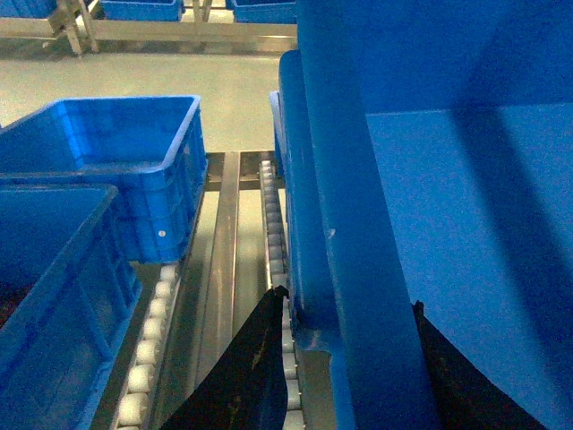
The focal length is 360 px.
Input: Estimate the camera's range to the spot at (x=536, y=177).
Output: I'd estimate 10.7 in.
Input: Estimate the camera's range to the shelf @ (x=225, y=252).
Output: I'd estimate 23.5 in.
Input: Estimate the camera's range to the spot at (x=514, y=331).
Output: I'd estimate 8.6 in.
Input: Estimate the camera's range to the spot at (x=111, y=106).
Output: I'd estimate 32.3 in.
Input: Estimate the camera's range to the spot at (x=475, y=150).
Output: I'd estimate 11.1 in.
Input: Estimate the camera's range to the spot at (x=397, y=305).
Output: I'd estimate 3.0 in.
